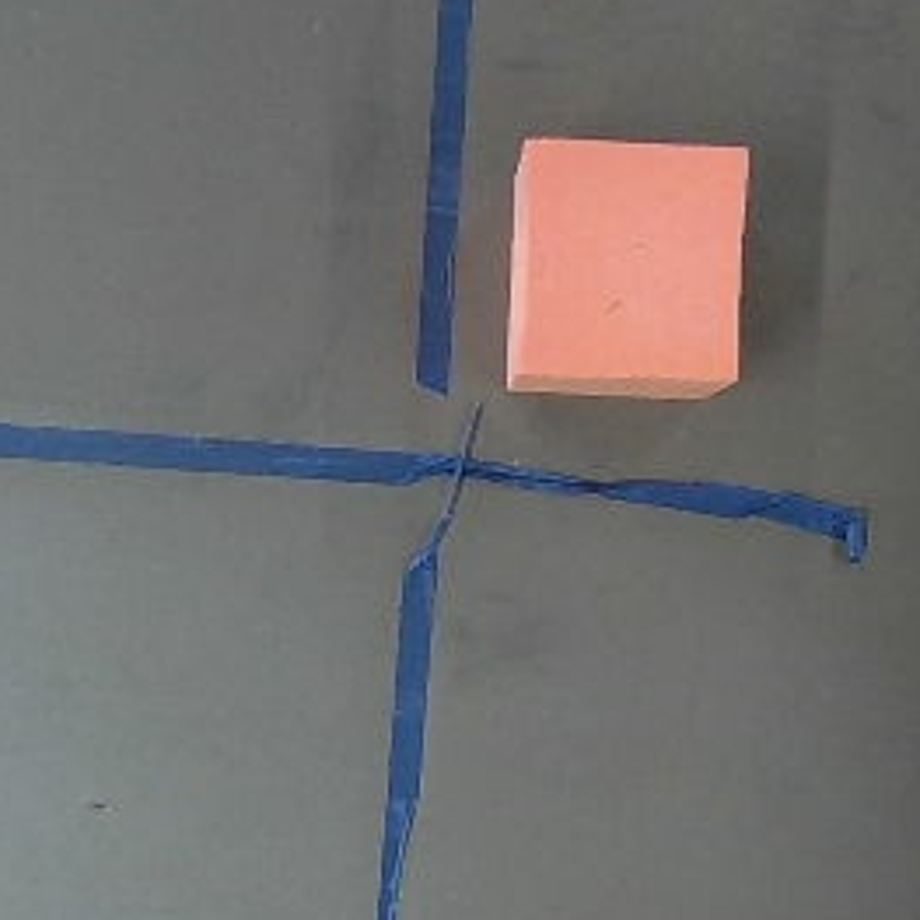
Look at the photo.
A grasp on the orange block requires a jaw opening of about 59mm.
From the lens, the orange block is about 423mm away.
